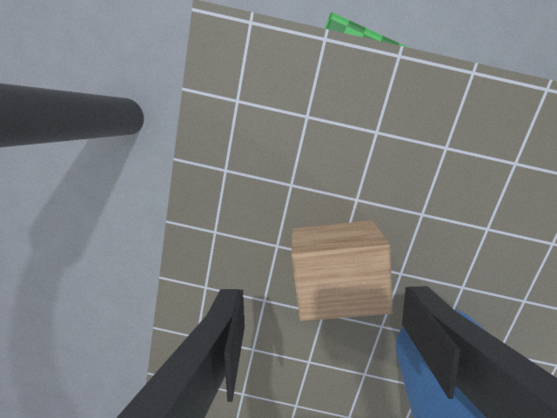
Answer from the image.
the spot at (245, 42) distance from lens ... 17.2 centimetres
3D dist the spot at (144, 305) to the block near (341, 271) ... 94.4 centimetres
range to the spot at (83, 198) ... 87.8 centimetres
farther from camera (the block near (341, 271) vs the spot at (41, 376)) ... The spot at (41, 376)
